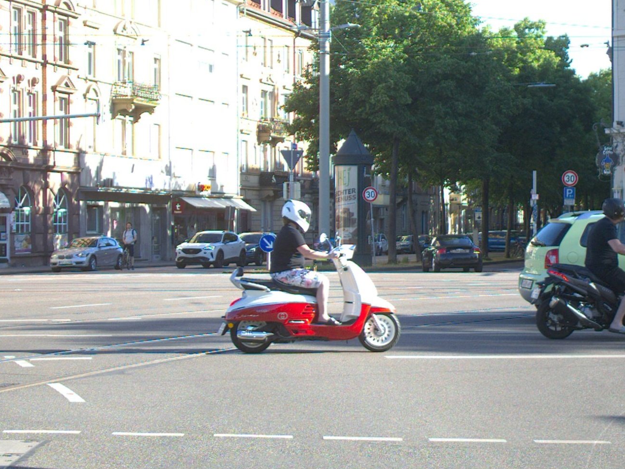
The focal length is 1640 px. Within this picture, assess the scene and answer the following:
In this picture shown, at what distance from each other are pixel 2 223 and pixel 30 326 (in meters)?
49.1

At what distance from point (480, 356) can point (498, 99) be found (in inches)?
2083

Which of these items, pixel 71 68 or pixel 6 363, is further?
pixel 71 68

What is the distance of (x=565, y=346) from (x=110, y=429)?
863cm

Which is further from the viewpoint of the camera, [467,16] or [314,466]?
[467,16]

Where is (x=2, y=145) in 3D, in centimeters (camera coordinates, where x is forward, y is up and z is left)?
(6855, 370, 1293)

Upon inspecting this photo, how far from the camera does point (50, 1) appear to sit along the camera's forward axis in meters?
72.5

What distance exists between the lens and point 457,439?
11.0m

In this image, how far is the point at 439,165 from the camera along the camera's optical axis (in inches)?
3007

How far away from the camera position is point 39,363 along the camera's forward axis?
16023 mm

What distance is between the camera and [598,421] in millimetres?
12134

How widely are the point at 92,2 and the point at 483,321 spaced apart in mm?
56827

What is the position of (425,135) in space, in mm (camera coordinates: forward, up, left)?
(68485, 4102, -4719)

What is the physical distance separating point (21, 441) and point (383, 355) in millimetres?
7144

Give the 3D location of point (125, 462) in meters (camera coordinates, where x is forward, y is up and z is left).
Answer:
(9.78, -1.35, 1.11)

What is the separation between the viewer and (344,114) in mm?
61752

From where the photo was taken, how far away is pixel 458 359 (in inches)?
660

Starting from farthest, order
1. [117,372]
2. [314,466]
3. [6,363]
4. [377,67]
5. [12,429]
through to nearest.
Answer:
[377,67] > [6,363] > [117,372] > [12,429] > [314,466]

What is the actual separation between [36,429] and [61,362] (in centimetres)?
498

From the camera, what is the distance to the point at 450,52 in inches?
2708

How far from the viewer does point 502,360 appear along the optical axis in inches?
659

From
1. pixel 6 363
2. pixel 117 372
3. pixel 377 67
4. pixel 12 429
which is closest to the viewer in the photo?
pixel 12 429

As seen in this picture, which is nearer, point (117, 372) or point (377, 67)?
point (117, 372)
